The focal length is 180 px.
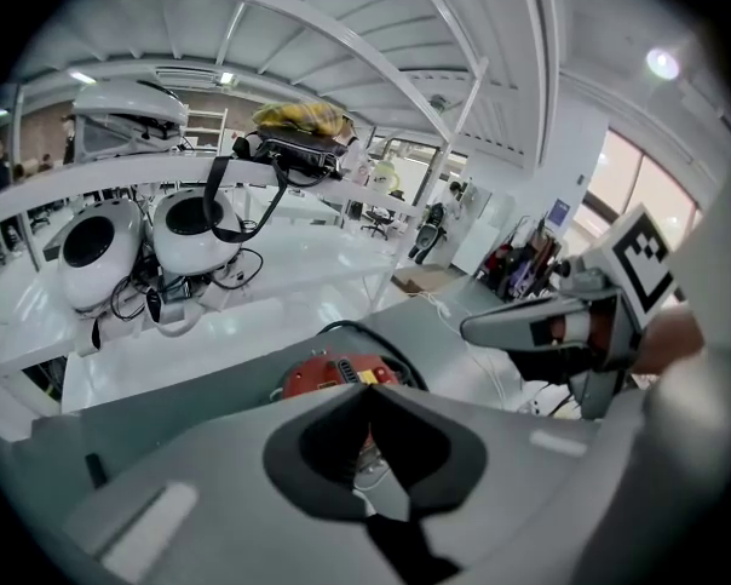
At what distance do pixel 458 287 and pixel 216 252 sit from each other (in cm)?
255.1

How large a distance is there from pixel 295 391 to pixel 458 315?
171.1 cm

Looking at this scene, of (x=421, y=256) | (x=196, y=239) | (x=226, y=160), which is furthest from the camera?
(x=421, y=256)

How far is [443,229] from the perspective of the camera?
3266mm

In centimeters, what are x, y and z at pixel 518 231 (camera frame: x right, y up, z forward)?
(257.8, 102.1, 246.5)

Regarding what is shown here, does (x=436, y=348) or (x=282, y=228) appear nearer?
(x=282, y=228)

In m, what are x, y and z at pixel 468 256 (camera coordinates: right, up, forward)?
(1.870, 0.658, 3.014)

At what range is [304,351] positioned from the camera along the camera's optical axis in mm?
822

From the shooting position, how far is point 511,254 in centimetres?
252.7

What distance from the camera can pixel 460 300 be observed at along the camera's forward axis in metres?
1.98

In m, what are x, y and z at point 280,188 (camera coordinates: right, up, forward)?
(-0.217, 0.267, 0.402)

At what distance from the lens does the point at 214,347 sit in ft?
2.40

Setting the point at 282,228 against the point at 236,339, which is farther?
the point at 282,228

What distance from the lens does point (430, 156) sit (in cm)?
356.9

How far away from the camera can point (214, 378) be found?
0.55m

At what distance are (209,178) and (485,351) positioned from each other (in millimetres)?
1838

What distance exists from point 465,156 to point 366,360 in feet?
14.71

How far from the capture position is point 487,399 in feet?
3.00

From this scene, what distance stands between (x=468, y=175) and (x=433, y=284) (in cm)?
245.5

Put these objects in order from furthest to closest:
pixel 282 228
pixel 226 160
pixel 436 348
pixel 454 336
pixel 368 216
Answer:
pixel 368 216
pixel 454 336
pixel 436 348
pixel 282 228
pixel 226 160

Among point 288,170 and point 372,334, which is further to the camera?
point 372,334

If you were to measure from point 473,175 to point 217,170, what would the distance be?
13.134 feet

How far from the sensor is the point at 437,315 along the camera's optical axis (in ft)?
5.02
